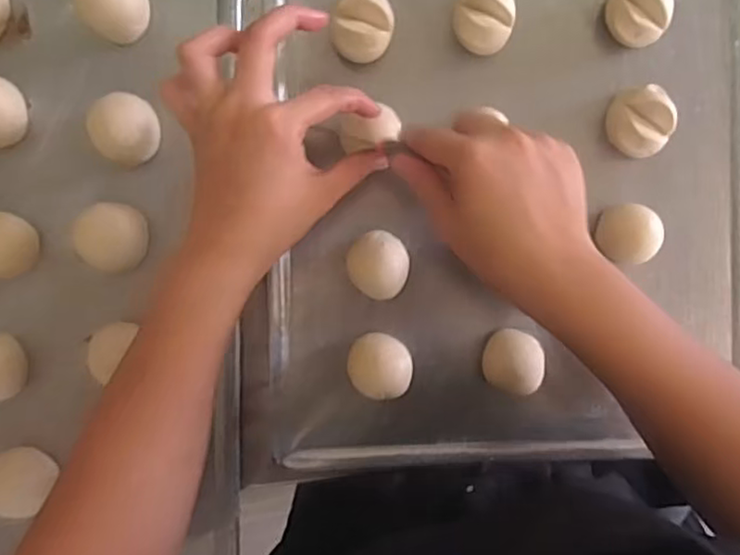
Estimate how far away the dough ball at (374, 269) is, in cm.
41.9
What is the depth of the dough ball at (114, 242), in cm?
40.8
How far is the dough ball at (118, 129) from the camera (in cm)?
40.5
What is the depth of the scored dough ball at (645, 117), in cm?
42.8
